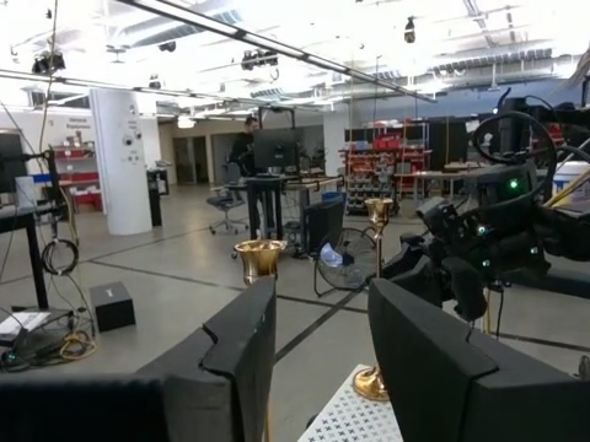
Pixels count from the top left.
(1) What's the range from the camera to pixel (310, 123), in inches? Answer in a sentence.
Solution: From where the picture was taken, pixel (310, 123) is about 226.9in away.
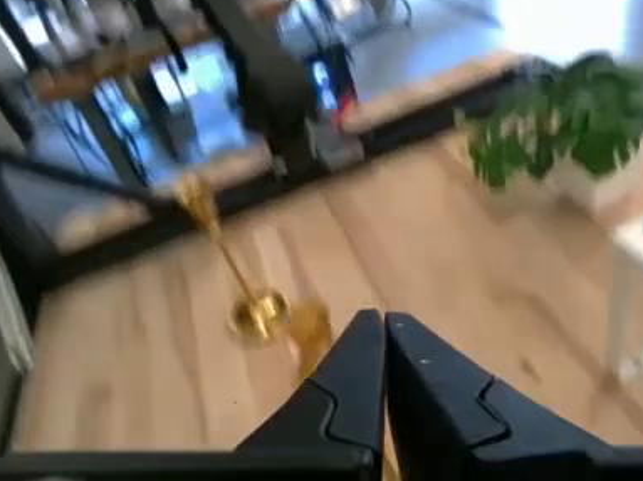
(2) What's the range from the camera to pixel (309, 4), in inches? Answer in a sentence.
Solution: From where the picture was taken, pixel (309, 4) is about 138.1in away.
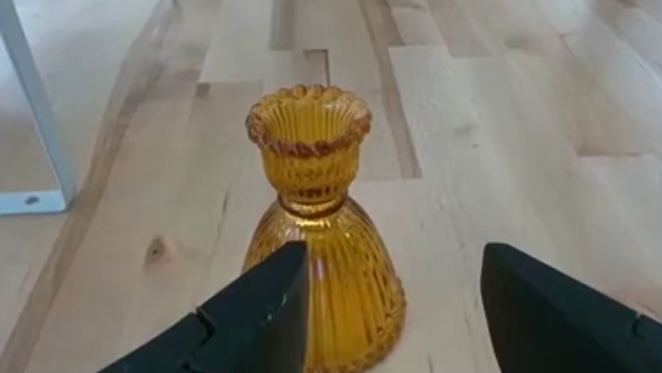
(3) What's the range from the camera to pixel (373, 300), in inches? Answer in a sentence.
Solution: From where the picture was taken, pixel (373, 300) is about 8.0in away.
